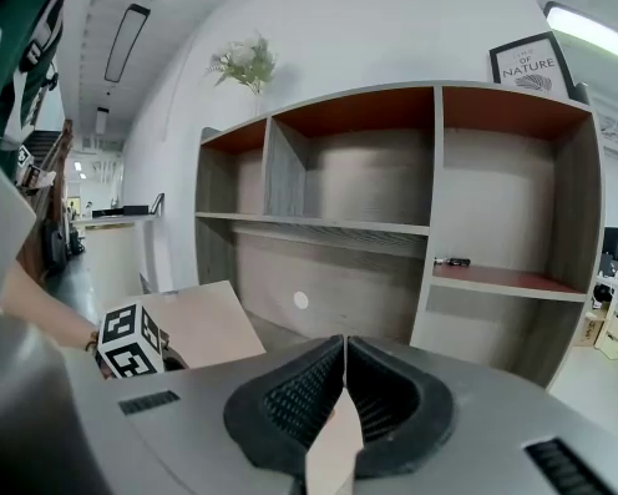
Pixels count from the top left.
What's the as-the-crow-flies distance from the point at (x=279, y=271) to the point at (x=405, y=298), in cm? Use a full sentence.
The point at (x=279, y=271) and the point at (x=405, y=298) are 35.1 cm apart.
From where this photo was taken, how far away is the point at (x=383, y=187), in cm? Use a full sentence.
Relative to the camera, the point at (x=383, y=187) sits at a depth of 37.1 cm.
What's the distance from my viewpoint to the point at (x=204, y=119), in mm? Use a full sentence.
The point at (x=204, y=119) has a depth from the camera of 876 mm.
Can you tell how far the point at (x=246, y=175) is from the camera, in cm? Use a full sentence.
Measured from the camera, the point at (x=246, y=175) is 60.9 cm away.
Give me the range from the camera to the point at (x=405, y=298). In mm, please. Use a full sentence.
In this image, the depth of the point at (x=405, y=298) is roughly 353 mm.
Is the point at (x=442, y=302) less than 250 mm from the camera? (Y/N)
N
